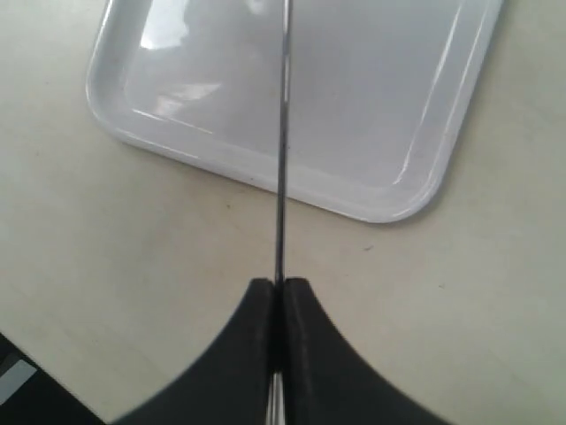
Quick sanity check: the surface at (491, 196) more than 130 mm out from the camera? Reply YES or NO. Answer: YES
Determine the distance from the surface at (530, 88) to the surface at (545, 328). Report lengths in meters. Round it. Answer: 0.11 m
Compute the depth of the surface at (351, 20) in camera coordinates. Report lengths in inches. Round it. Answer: 9 in
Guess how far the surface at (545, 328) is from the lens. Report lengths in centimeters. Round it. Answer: 21 cm
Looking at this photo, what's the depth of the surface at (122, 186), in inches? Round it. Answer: 9 in
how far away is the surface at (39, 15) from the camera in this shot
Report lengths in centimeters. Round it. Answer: 25 cm
